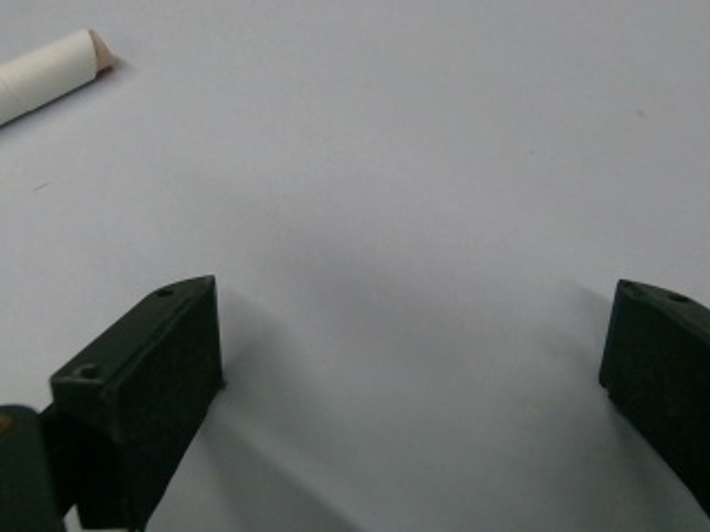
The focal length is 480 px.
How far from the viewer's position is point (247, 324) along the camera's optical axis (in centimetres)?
10.7

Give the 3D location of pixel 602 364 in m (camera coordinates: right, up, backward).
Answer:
(0.051, -0.020, -0.099)

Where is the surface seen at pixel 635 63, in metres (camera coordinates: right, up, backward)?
(0.087, 0.063, -0.147)

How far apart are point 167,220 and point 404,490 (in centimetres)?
8.3

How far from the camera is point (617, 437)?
0.094 meters

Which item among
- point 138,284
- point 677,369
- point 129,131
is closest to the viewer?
point 677,369

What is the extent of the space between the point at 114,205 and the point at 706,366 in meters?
0.127

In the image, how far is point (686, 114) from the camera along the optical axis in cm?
13.7

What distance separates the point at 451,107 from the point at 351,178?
0.039 metres

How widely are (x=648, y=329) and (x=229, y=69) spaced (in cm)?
13.2

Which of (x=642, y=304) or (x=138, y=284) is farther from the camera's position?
(x=138, y=284)

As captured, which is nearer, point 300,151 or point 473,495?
point 473,495

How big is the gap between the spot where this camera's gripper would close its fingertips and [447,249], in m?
0.016

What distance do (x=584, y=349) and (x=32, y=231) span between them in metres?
0.133

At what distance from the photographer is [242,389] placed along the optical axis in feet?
0.328

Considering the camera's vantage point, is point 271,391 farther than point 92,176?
No

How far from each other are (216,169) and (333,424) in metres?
0.073

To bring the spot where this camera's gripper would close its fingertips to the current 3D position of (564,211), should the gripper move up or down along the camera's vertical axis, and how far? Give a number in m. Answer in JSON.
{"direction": "up", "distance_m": 0.020}

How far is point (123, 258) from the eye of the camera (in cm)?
11.5

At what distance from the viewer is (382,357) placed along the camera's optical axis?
0.103 m

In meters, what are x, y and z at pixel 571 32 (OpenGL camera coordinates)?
(0.071, 0.076, -0.155)

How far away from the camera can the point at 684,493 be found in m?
0.089

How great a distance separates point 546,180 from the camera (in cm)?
12.6

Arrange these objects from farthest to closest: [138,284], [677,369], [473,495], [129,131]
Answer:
[129,131]
[138,284]
[473,495]
[677,369]

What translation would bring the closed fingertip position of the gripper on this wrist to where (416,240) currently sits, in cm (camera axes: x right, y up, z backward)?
(0.4, 1.3, -0.5)

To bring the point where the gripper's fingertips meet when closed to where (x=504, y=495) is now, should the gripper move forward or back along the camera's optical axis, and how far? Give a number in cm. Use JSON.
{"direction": "back", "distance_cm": 2.3}

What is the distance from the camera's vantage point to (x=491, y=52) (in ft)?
0.494
